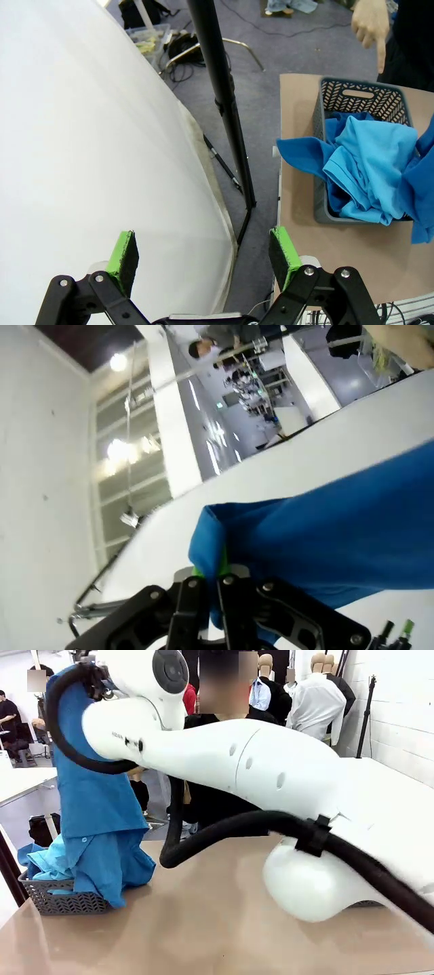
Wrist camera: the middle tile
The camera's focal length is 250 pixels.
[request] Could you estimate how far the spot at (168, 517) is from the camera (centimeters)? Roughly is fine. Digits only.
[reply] 108
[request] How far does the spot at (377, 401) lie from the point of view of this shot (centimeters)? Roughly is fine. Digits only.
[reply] 102
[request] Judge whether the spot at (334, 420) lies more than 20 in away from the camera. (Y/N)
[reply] Y
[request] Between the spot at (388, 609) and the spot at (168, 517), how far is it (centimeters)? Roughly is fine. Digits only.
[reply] 92
